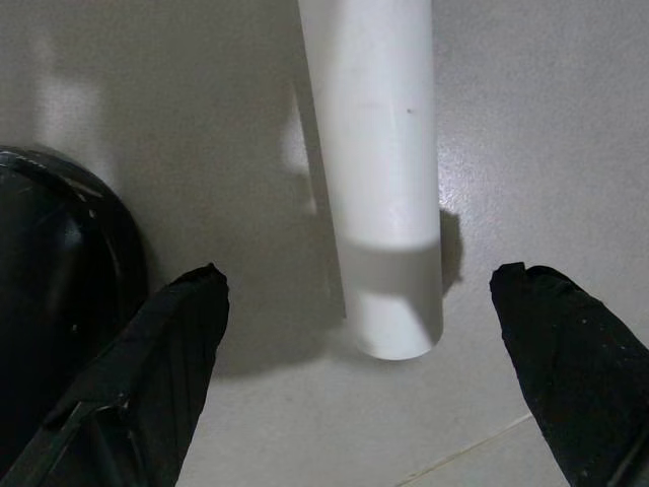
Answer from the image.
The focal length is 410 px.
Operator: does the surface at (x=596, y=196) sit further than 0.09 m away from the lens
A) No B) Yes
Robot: B)
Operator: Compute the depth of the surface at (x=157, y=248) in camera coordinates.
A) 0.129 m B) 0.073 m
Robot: A)
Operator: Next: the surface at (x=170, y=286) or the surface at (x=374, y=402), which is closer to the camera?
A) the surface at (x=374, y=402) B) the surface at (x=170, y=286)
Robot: B)
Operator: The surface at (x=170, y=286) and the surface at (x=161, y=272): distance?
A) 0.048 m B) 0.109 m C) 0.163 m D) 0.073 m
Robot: A)
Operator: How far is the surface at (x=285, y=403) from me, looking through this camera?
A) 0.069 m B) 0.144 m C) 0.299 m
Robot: B)
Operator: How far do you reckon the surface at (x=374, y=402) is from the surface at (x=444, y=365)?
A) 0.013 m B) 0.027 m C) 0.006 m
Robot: B)
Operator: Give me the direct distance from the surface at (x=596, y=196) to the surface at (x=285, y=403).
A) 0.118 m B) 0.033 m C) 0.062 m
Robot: A)
